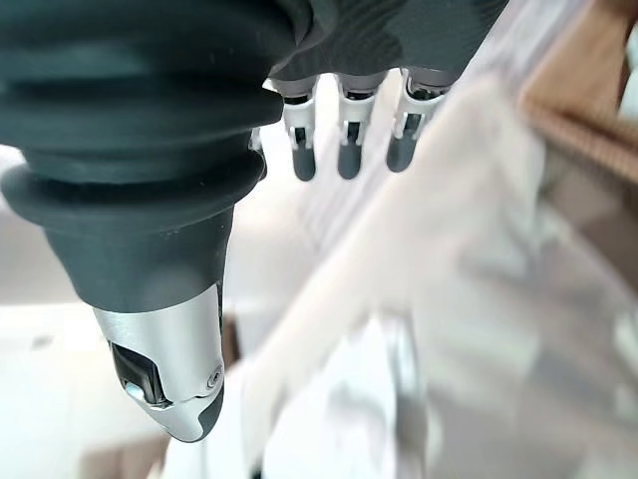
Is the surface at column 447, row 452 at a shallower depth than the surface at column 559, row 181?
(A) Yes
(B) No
A
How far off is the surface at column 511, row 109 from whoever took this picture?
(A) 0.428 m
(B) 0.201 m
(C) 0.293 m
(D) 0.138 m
A
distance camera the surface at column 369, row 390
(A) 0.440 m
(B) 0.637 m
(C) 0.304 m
C
